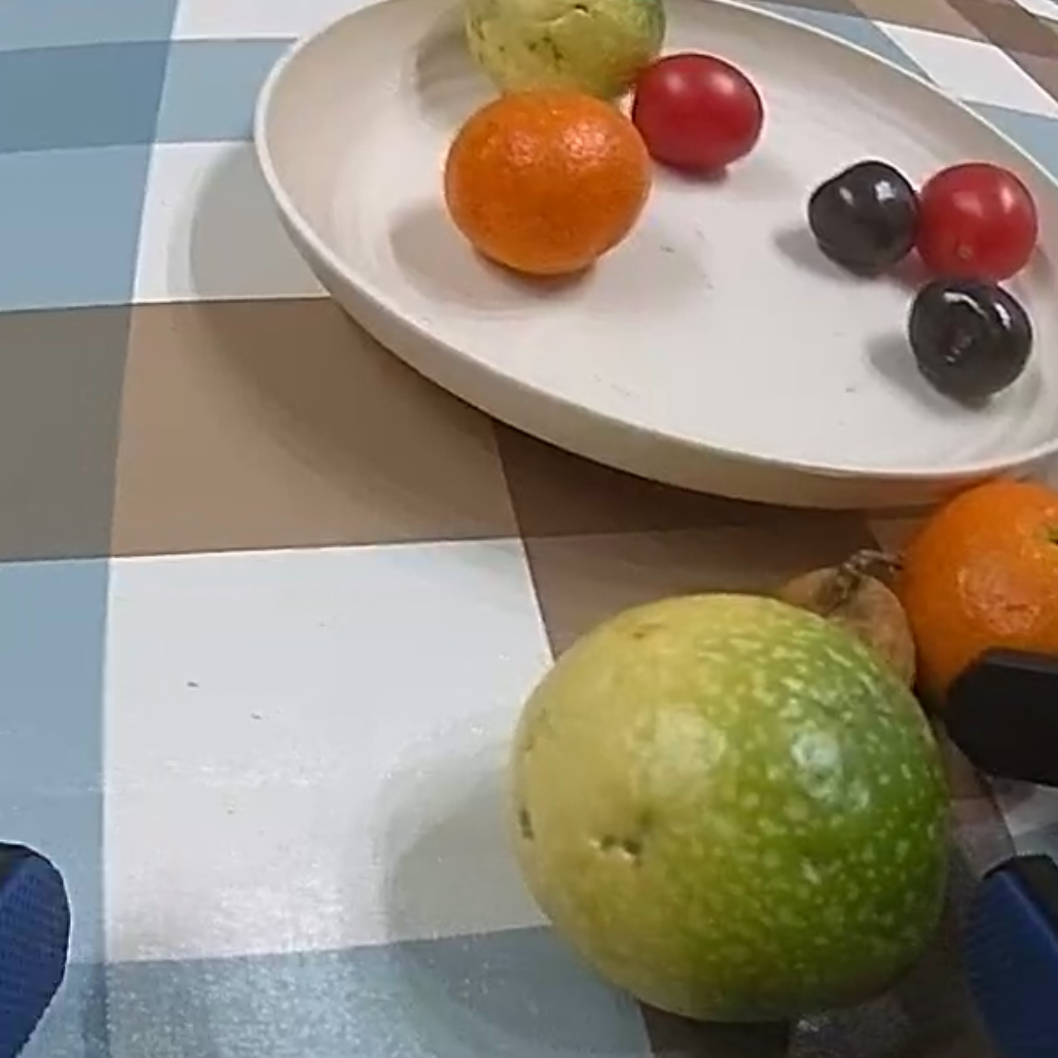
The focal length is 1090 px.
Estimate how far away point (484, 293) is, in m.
0.210
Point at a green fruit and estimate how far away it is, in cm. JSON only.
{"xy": [726, 786], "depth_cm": 10.0}
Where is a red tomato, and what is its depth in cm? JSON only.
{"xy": [697, 110], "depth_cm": 23.9}
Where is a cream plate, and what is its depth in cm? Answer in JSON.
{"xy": [717, 356], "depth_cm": 20.9}
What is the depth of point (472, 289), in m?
0.211
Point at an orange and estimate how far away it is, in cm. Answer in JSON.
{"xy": [550, 173], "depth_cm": 19.2}
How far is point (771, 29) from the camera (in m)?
0.283
